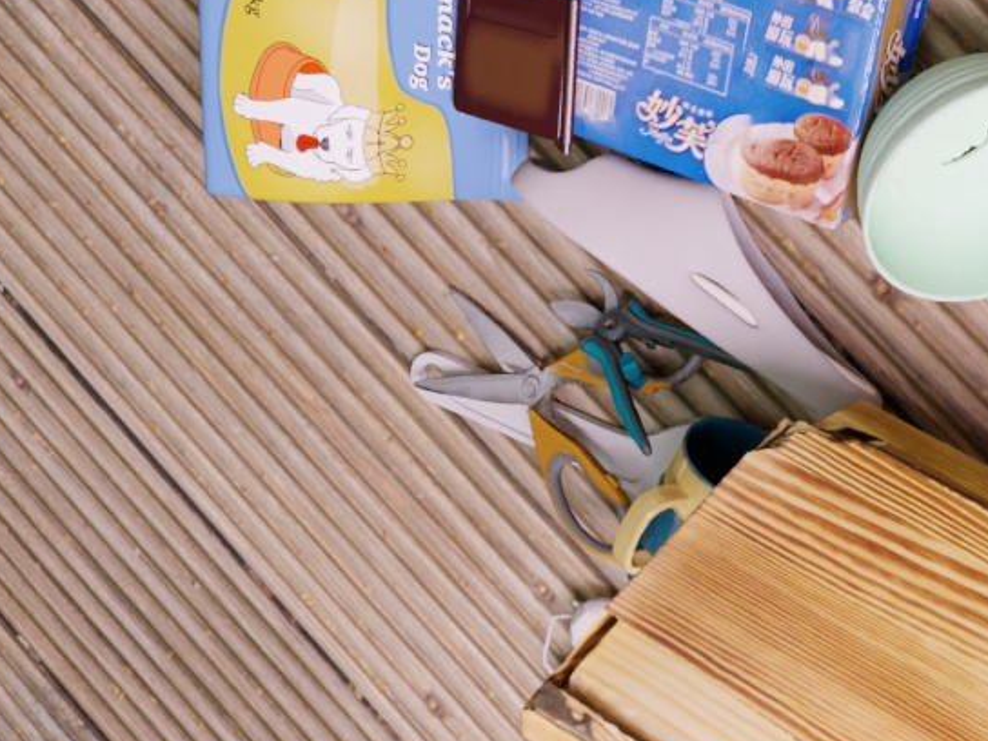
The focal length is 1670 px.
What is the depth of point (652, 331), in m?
1.042
